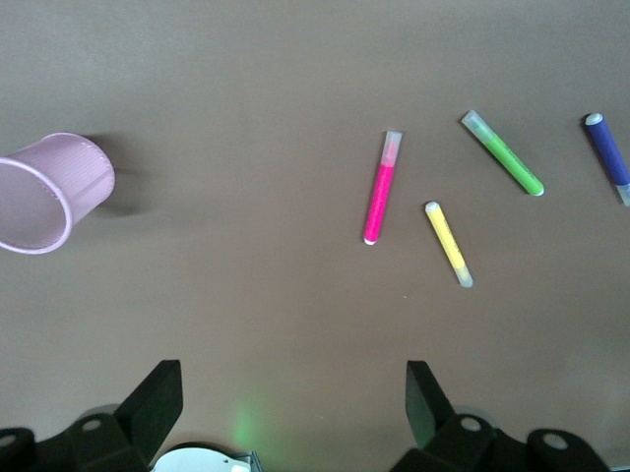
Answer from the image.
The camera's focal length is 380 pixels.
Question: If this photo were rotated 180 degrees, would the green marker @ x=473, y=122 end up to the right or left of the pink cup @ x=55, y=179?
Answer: Left

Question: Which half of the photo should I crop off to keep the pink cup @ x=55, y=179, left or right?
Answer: Right

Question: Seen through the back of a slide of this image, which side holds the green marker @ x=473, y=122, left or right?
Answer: Left

